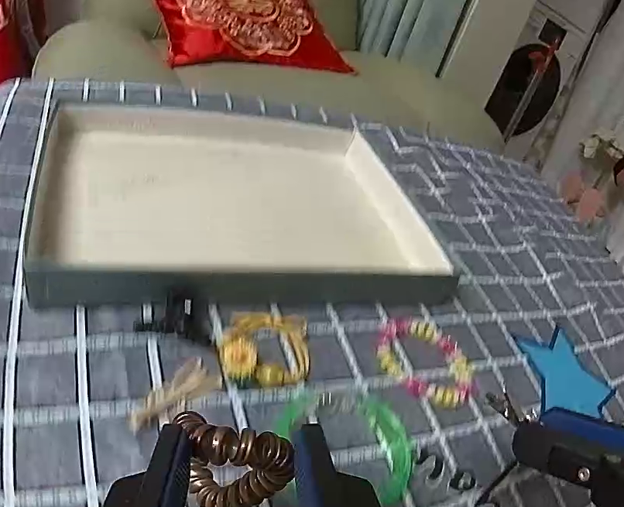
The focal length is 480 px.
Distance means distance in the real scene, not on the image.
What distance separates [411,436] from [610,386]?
0.253 meters

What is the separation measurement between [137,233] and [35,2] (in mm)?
1301

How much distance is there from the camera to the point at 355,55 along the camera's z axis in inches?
48.47

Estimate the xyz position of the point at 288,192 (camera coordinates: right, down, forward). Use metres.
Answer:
(-0.019, -0.052, 0.404)

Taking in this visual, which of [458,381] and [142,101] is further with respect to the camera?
[142,101]

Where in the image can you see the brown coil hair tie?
[241,472]

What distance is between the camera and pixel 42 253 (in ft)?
0.861

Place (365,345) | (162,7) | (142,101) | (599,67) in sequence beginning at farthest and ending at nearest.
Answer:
(599,67) → (162,7) → (142,101) → (365,345)

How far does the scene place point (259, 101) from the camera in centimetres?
54.3

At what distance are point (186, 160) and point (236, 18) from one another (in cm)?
68.0

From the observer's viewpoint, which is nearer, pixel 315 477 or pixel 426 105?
pixel 315 477

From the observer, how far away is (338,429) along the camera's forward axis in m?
0.248

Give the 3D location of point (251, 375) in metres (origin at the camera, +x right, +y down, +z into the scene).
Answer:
(-0.032, 0.065, 0.247)

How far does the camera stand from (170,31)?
91.0cm

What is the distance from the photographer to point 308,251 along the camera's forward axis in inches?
13.81

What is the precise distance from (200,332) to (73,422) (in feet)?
0.296

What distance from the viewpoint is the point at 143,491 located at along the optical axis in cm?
7.7

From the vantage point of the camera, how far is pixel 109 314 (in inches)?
9.94
